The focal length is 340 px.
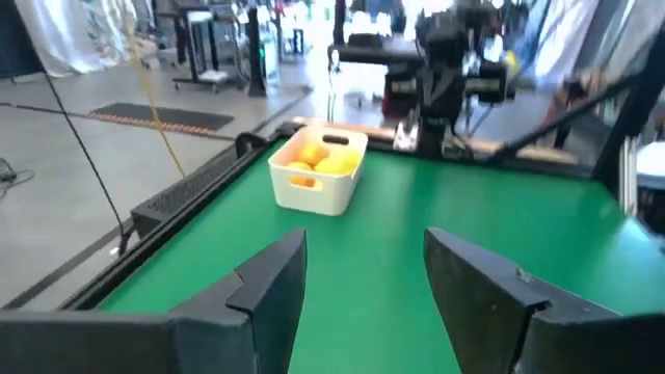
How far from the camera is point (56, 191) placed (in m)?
2.330

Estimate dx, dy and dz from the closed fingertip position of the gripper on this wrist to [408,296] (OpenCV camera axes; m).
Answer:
(0.084, 0.115, 0.320)

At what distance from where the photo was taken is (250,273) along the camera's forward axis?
0.073 m

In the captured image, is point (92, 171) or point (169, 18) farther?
point (169, 18)

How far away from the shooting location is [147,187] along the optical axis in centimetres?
236.1

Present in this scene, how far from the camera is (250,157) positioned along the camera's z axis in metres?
0.743

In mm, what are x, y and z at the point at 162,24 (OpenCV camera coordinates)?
(-2322, -2248, 4485)

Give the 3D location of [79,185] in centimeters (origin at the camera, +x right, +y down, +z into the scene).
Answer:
(-185.8, -4.4, 242.0)

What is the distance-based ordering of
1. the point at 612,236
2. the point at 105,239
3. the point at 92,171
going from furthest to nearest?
the point at 92,171
the point at 105,239
the point at 612,236

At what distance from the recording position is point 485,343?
0.235ft

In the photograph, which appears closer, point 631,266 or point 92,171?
point 631,266

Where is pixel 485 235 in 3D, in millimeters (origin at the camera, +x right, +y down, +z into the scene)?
(244, 71, 543)

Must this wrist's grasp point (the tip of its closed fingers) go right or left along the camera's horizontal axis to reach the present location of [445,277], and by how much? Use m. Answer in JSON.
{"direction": "right", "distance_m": 0.019}

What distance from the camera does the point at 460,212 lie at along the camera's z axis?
1.965ft

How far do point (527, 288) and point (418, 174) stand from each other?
675mm

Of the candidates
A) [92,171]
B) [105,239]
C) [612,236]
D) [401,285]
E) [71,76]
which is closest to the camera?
[401,285]

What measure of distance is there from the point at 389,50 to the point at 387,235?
38.59 inches

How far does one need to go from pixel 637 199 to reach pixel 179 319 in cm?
81.5

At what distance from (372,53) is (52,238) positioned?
6.605 ft

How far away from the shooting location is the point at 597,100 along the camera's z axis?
64.7cm

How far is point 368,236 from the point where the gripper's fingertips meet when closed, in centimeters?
43.1

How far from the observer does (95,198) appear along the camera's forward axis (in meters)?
2.256

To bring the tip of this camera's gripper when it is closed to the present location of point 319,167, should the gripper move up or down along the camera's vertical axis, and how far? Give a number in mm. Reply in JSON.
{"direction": "up", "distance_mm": 62}

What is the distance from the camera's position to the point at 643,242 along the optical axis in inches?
21.11

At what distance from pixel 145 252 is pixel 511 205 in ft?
2.028

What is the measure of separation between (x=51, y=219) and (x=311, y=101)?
2886mm

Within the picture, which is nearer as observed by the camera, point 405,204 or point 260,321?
point 260,321
